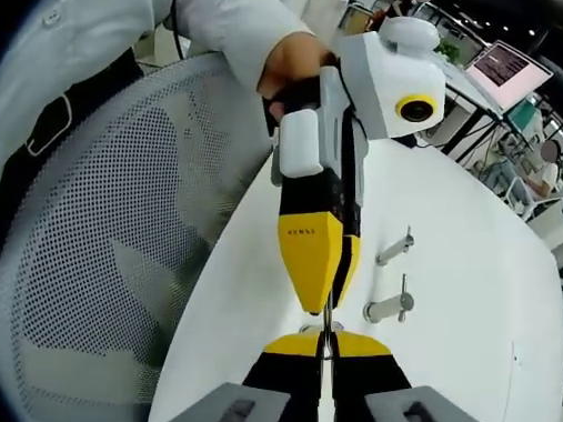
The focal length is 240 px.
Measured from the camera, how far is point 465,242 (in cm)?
34.2

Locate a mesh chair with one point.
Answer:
(114, 250)

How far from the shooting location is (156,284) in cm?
20.8

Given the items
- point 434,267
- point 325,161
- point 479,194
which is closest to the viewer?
point 325,161

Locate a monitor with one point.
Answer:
(508, 67)

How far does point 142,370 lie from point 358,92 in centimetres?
30.3

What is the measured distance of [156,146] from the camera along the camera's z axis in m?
0.188

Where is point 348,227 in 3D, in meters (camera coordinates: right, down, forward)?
(0.039, 0.009, 0.134)

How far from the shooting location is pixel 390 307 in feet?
0.661

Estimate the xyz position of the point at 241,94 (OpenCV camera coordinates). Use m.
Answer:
(-0.053, -0.142, 0.262)

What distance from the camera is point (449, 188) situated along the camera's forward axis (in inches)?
16.38

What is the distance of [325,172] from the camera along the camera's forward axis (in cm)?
10.2

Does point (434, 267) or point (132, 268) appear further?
point (434, 267)

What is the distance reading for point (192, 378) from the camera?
0.553ft

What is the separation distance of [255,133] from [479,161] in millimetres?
2472

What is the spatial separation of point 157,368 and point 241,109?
0.312 metres

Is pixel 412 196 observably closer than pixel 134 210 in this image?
No

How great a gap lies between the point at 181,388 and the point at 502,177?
2.564 m

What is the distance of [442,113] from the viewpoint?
12.4 cm
